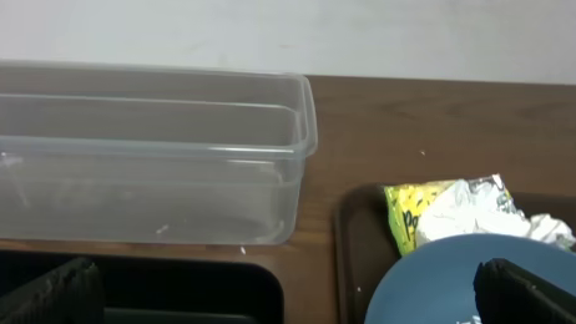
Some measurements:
**How much distance separates the camera from point (80, 112)? Measure in inches. Digits only.**
15.0

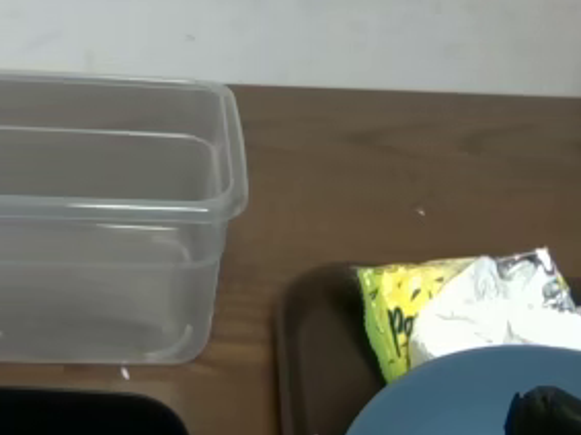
**How much distance separates the camera from point (194, 343)? Measure in inches. Digits only.**
12.5

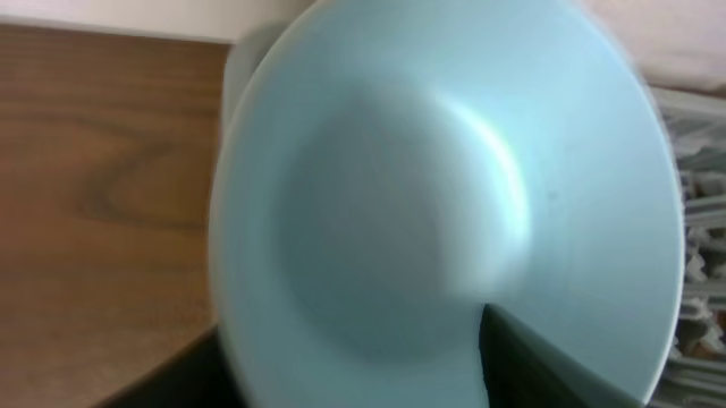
**How much distance separates the camera from point (142, 115)? Measure in inches. Digits only.**
7.8

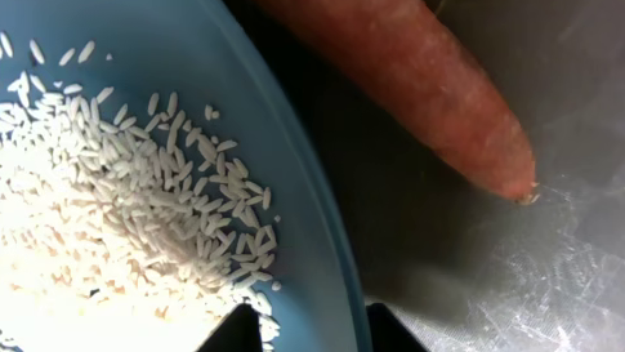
**How much distance separates the camera from point (491, 19)? Measure in inches. Digits only.**
3.6

